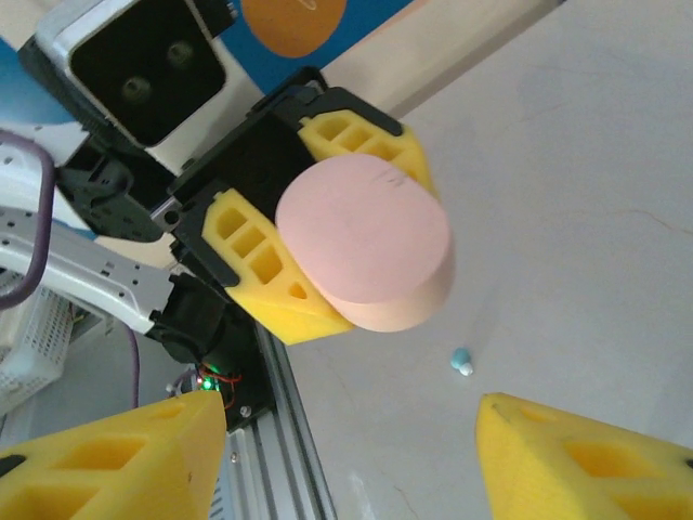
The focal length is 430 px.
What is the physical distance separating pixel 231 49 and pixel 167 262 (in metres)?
0.40

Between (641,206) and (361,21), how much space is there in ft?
1.60

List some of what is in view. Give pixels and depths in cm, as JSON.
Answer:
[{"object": "light-blue bud", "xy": [462, 361], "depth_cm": 40.8}]

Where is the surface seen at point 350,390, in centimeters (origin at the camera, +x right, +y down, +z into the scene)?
(0.8, 14.4, 46.2)

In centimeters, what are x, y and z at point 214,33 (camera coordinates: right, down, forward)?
(-4.5, -8.0, 14.9)

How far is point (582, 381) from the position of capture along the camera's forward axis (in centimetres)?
35.7

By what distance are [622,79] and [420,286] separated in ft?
1.96

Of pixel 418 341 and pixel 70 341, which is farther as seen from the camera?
pixel 70 341

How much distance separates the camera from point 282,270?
0.14 metres

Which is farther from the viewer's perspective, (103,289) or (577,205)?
(577,205)

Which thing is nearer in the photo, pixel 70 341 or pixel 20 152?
pixel 20 152

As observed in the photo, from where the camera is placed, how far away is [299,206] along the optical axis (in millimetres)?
127

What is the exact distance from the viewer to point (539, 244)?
455 mm

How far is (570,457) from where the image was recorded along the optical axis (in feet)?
0.21

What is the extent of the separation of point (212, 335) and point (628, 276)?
428 mm

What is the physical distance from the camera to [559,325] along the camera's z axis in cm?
39.4

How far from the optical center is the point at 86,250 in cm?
42.3

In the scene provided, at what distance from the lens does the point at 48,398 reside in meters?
0.74
